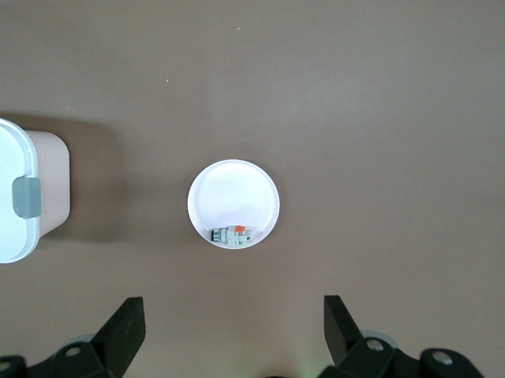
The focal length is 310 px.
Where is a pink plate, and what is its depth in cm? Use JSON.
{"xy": [233, 193], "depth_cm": 61.8}
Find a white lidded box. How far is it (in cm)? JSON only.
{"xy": [19, 237], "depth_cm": 48.7}
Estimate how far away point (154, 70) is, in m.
0.586
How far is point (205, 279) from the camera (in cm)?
66.3
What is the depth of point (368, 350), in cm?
10.0
